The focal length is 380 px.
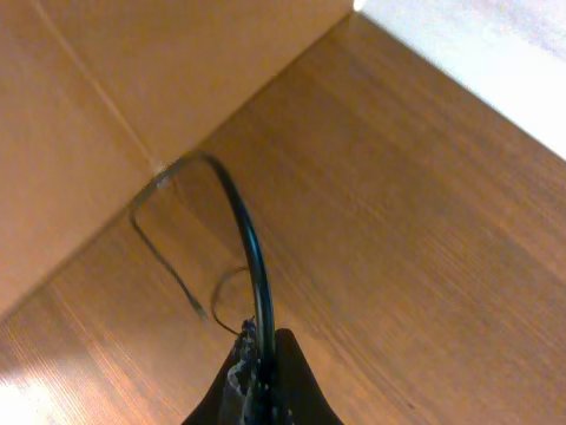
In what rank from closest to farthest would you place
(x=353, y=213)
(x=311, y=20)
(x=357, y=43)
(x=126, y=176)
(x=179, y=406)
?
(x=179, y=406) < (x=126, y=176) < (x=353, y=213) < (x=311, y=20) < (x=357, y=43)

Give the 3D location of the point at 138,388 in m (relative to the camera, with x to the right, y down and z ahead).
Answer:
(-0.177, 0.216, 0.462)

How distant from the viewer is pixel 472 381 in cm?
46.4

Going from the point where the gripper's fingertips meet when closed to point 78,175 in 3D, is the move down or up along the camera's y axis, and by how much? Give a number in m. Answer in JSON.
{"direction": "up", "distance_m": 0.075}

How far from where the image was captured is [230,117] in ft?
1.878

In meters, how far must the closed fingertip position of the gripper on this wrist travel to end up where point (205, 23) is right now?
0.395

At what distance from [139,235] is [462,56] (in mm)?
522

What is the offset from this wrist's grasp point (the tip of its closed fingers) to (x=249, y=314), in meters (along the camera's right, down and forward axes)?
(-0.040, 0.096, 0.392)

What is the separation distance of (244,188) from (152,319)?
0.694ft

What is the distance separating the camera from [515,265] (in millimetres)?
506

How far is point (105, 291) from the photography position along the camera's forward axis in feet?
1.632

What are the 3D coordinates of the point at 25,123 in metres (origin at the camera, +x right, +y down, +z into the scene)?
(-0.222, -0.077, 0.321)

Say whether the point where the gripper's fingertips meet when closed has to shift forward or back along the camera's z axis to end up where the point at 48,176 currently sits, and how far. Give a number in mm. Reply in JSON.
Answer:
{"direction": "forward", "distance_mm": 290}

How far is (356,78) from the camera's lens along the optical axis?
0.592 m

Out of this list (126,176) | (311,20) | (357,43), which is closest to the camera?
(126,176)

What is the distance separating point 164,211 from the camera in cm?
52.9

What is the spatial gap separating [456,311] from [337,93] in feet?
1.143

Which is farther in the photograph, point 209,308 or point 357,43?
point 357,43

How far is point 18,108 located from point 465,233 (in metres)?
0.522

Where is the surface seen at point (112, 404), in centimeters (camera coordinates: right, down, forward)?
(-20.7, 23.3, 45.7)

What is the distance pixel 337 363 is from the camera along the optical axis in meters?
0.471

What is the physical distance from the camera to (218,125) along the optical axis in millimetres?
568

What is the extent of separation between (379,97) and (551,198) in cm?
27.8

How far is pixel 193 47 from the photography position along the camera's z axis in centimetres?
41.4

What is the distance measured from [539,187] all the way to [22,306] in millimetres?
721

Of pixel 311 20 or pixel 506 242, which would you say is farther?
pixel 311 20
